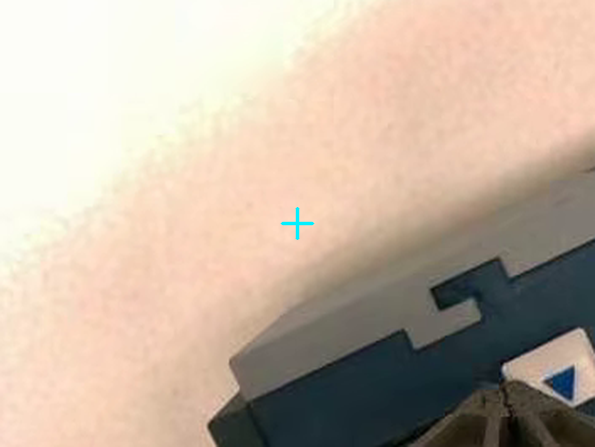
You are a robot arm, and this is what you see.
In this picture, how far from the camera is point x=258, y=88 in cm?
24.7
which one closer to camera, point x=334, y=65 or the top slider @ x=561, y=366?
top slider @ x=561, y=366
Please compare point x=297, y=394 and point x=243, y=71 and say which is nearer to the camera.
point x=297, y=394
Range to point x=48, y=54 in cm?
25.9
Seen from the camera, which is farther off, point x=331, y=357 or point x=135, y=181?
point x=135, y=181
